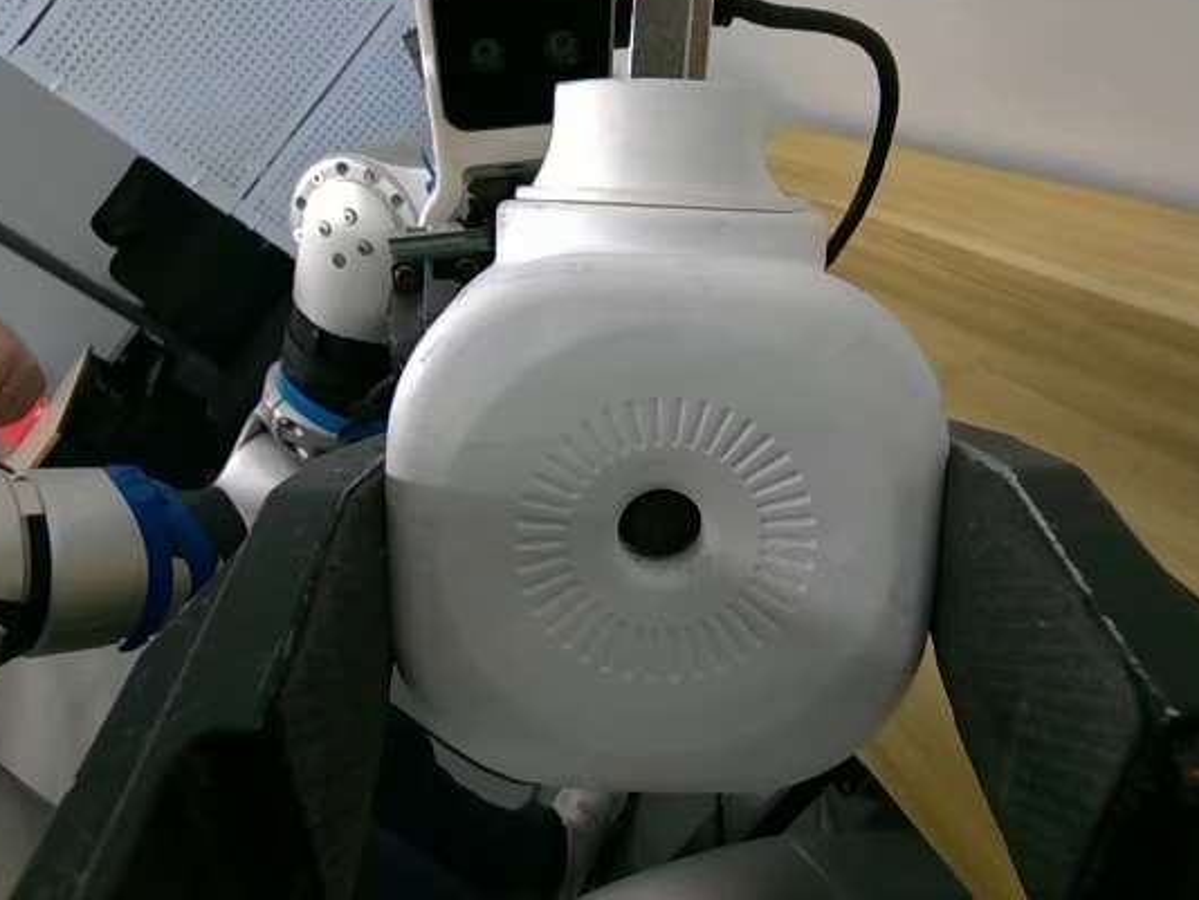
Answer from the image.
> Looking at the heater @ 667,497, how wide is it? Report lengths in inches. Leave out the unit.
2.2
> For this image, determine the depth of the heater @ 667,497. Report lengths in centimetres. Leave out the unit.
9.1
